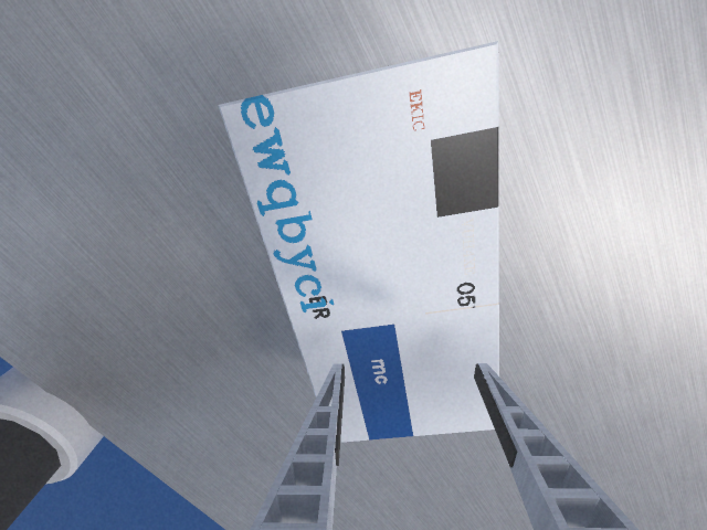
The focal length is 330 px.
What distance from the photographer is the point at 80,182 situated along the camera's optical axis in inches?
6.65

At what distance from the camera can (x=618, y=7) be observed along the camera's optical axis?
0.127 m

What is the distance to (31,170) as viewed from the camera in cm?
16.7

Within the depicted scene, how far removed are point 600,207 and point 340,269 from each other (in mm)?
136

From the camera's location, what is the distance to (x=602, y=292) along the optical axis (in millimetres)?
182

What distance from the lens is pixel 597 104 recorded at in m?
0.142

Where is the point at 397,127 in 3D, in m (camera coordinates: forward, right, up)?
(0.100, 0.013, 0.042)

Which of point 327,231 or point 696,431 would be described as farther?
point 696,431

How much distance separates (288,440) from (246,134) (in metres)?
0.229

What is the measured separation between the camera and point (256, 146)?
0.342 ft

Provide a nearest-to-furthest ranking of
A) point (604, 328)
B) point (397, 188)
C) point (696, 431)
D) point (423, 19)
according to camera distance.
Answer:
1. point (397, 188)
2. point (423, 19)
3. point (604, 328)
4. point (696, 431)

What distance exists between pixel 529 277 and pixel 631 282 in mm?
55

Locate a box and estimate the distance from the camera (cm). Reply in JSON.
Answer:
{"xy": [384, 233], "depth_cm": 11.5}

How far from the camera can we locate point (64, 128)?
15.7 cm

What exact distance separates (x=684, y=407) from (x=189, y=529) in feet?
9.331

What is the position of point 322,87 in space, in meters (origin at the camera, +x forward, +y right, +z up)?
(0.096, -0.009, 0.052)

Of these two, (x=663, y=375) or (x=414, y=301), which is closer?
(x=414, y=301)

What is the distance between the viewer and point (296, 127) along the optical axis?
10.1cm
